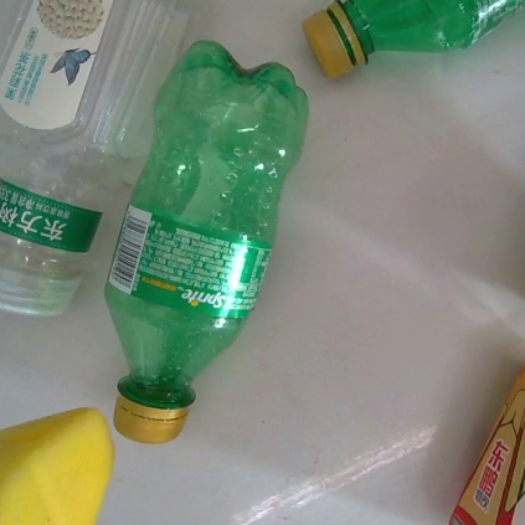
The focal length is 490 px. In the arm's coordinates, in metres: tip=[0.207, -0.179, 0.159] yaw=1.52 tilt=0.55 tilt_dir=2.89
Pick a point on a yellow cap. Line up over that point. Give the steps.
Yellow cap: at (152, 421)
Going straight down, the gripper lands at: (301, 351)
Gap right in the image ≈ -0.061 m
Gap up in the image ≈ -0.023 m
Image right, in the arm's axes = (cos(yaw), sin(yaw)) = (cos(1.52), sin(1.52)) = (0.051, 0.999)
Image up, in the arm's axes = (-sin(yaw), cos(yaw)) = (-0.999, 0.051)
Move = gap right * image right + gap up * image up = -0.061 * (0.051, 0.999) + (-0.023) * (-0.999, 0.051) = (0.020, -0.062) m
New position = tip + move = (0.207, -0.179) + (0.020, -0.062) = (0.227, -0.241) m
Distance to move = sqrt(0.020^2 + (-0.062)^2) = 0.065 m
Lined up before moving (within 0.02 m)? 0.065 >= 0.02, so no
